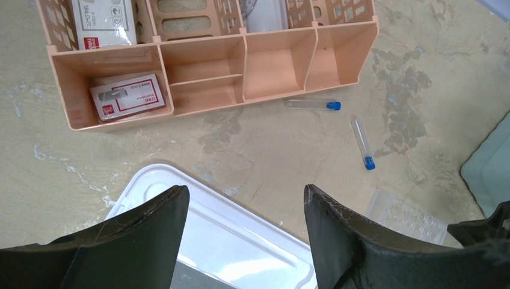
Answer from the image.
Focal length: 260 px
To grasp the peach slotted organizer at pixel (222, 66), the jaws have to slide left.
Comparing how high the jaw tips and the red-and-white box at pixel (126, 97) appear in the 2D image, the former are lower.
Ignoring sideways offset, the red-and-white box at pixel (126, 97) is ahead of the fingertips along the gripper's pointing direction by 14.9 centimetres.
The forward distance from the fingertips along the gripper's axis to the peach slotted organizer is 20.8 centimetres.
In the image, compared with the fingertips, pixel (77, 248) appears lower.
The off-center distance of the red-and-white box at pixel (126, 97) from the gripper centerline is 13.8 centimetres left.
